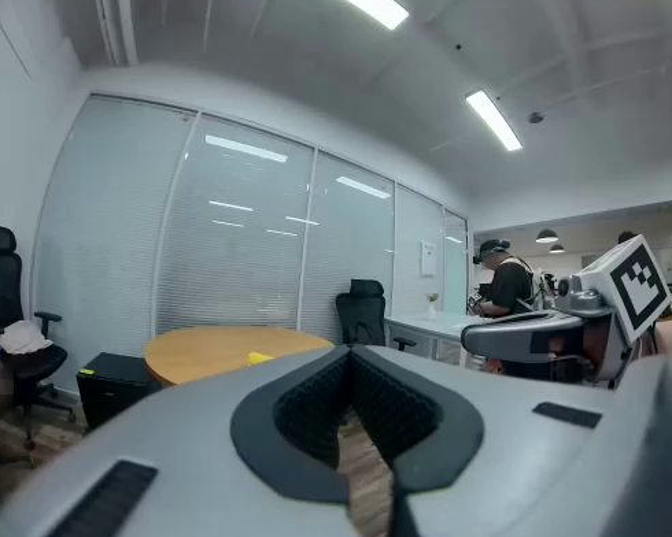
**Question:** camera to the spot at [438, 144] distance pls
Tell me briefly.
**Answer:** Depth: 3.0 metres.

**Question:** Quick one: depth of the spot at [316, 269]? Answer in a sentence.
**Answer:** Its depth is about 1.8 metres.

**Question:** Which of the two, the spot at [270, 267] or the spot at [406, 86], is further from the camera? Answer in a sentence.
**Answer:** I'd go with the spot at [406, 86].

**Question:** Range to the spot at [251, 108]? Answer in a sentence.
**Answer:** The camera is 1.5 metres from the spot at [251, 108].

